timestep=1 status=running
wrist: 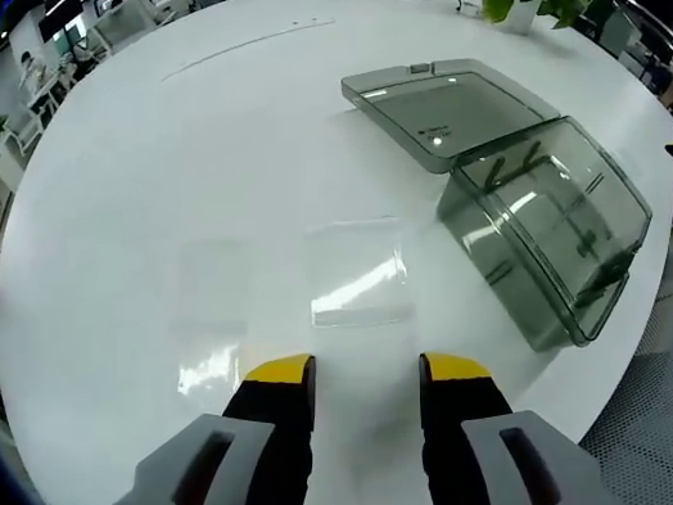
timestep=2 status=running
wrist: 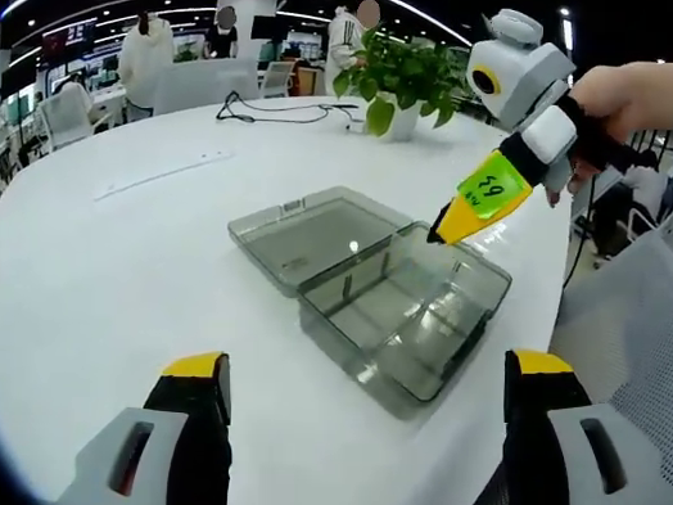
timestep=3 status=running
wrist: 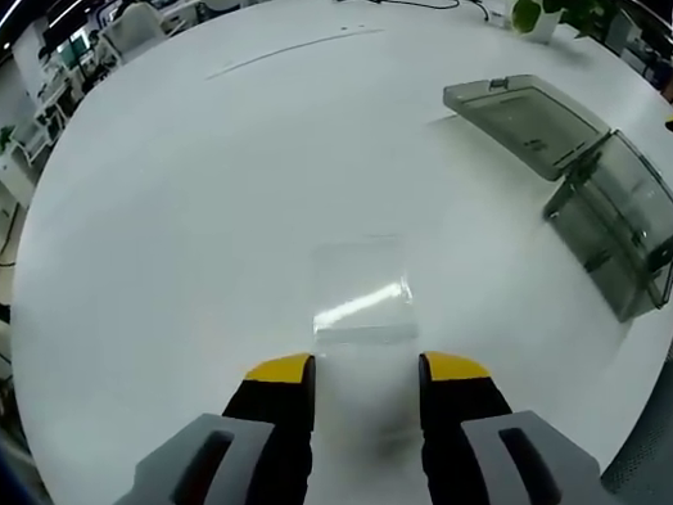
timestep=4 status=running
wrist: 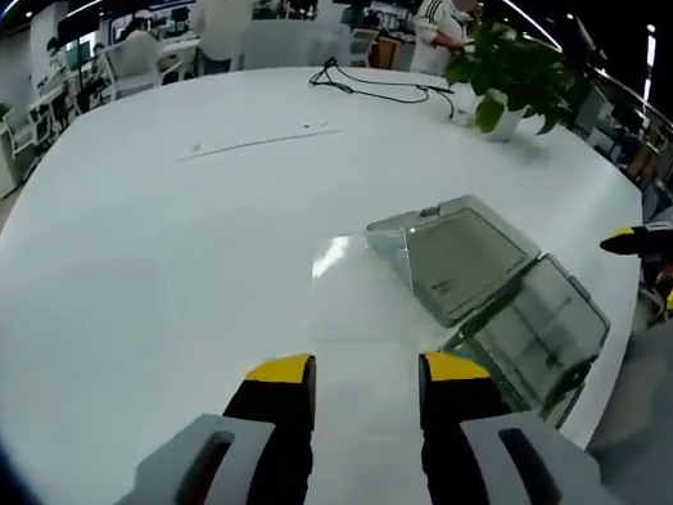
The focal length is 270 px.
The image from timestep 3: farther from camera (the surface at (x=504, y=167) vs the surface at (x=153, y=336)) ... The surface at (x=504, y=167)
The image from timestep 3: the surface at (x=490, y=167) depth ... 0.174 meters
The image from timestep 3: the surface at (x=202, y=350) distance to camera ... 0.133 meters
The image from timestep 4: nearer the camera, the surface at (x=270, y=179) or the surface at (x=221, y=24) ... The surface at (x=270, y=179)
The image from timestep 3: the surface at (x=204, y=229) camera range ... 0.169 meters
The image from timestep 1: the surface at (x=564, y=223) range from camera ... 0.150 meters
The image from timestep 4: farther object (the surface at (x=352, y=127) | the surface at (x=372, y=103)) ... The surface at (x=372, y=103)
